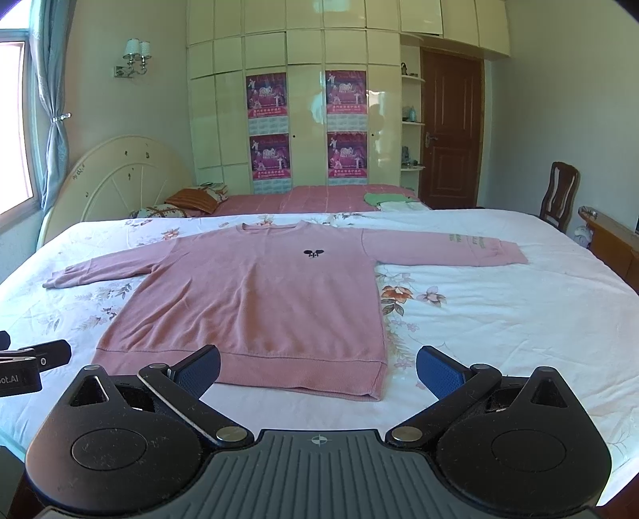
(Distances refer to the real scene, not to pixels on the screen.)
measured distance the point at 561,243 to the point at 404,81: 8.6 feet
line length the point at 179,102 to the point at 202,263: 7.9 feet
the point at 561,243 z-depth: 2.0 feet
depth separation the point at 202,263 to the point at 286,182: 6.9 feet
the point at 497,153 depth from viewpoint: 9.1 feet
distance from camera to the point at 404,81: 8.0 feet
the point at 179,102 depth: 7.0 feet
